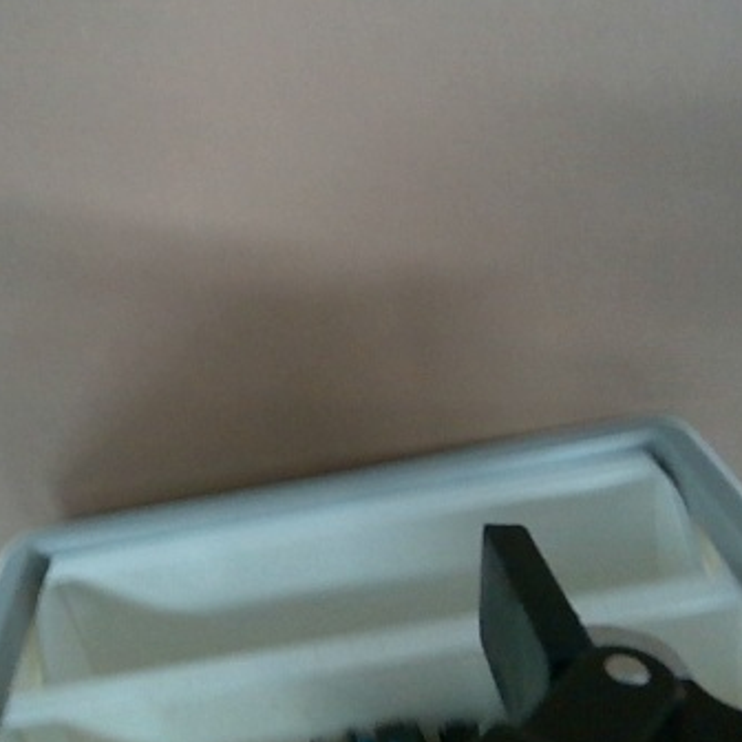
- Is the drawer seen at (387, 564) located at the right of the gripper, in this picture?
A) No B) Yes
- B)
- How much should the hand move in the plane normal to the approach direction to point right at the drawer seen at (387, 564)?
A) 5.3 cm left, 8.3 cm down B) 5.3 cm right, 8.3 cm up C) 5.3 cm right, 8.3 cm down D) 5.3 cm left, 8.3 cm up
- C)
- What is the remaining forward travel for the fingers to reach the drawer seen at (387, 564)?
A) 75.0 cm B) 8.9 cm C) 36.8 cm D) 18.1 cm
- D)
